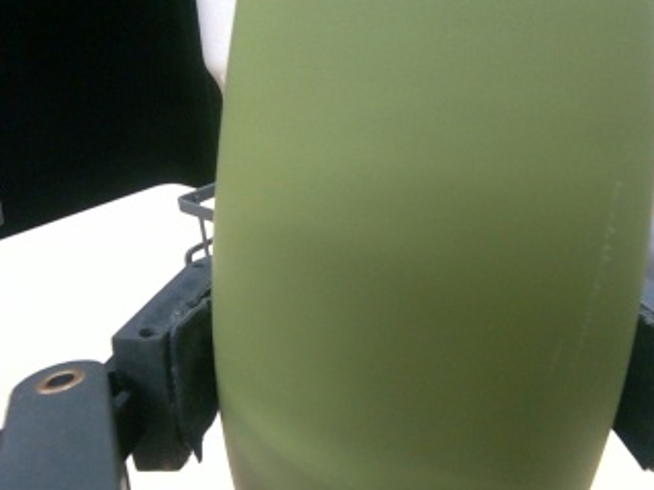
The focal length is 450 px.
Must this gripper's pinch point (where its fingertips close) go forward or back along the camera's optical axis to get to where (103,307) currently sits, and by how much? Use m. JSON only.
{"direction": "forward", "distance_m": 0.263}

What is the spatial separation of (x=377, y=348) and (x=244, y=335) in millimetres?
21

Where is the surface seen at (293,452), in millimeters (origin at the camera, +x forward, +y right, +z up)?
(66, -5, -31)

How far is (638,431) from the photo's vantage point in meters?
0.072

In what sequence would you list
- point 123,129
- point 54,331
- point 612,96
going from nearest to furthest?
point 612,96, point 54,331, point 123,129

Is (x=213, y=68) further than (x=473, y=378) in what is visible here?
Yes

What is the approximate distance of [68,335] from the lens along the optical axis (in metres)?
0.342

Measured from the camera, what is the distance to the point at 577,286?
0.052 m

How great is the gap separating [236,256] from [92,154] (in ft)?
4.060

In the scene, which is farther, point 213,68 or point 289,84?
point 213,68

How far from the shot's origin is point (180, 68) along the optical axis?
4.249 ft

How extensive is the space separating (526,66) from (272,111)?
0.030 meters

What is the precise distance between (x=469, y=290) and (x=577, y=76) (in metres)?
0.027

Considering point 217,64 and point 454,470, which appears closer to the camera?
point 454,470

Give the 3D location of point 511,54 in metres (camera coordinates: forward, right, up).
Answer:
(0.046, 0.020, 0.020)

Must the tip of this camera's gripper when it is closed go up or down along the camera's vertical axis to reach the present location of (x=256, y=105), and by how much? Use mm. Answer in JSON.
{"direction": "up", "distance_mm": 24}

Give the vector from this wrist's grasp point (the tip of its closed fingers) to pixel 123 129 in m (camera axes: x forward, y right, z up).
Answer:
(1.081, -0.543, 0.307)

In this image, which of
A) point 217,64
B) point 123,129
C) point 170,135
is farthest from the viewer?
point 170,135

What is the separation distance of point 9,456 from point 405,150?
0.057 meters

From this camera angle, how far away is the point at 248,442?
0.237ft

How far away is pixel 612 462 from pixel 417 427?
24.8 centimetres

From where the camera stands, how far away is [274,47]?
0.179 ft

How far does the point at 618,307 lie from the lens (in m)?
0.055

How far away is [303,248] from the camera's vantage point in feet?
0.186

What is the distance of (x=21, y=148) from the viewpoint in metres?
1.015

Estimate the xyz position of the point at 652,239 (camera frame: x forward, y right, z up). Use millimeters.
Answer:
(1801, 1401, 22)

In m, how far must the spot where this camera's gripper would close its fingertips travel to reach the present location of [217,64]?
0.178
